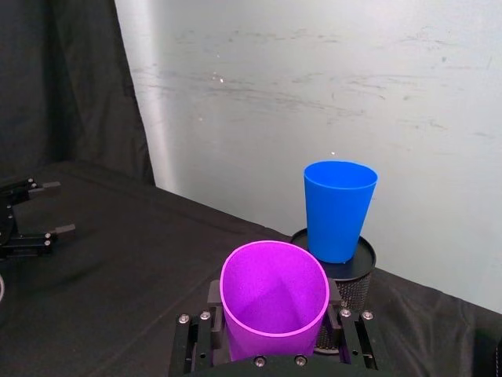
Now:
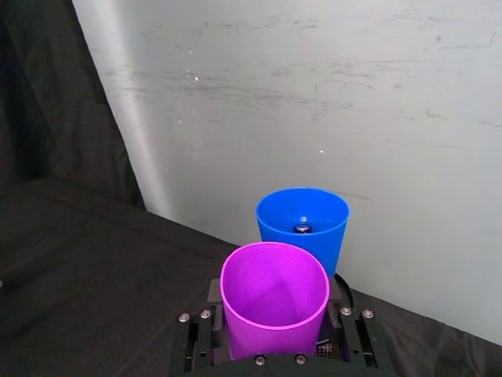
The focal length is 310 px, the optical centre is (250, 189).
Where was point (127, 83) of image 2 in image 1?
[153, 81]
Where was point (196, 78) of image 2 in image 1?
[221, 80]
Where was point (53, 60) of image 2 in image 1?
[91, 53]
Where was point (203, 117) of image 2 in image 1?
[224, 116]
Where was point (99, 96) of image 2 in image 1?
[127, 90]
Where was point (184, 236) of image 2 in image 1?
[211, 215]
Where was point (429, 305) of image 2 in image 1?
hidden
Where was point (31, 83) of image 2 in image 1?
[70, 73]
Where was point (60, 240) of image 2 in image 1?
[97, 212]
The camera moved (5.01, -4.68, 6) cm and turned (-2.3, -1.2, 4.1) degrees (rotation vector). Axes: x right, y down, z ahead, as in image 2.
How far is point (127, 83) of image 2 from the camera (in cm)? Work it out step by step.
Match in image 1: (153, 81)
Lens distortion: small
Without the rotation = (153, 81) rotated by (2.3, 1.2, -4.1) degrees = (151, 75)
Parallax in x = 151 - 127 = 24 px
Pixels from centre = 151 - 250 = -99 px
Depth = (focal length · move right - pixels from centre · move ahead) / parallax = (310 · 5.01 - (-99) · 6) / 24 = (1553.1 - (-594)) / 24 = 2147.1 / 24 = 89.5 cm
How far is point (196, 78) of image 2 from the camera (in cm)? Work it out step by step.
Match in image 1: (221, 80)
Lens distortion: small
Without the rotation = (221, 80) rotated by (2.3, 1.2, -4.1) degrees = (219, 68)
Parallax in x = 219 - 196 = 23 px
Pixels from centre = 219 - 250 = -31 px
Depth = (focal length · move right - pixels from centre · move ahead) / parallax = (310 · 5.01 - (-31) · 6) / 23 = (1553.1 - (-186)) / 23 = 1739.1 / 23 = 75.6 cm
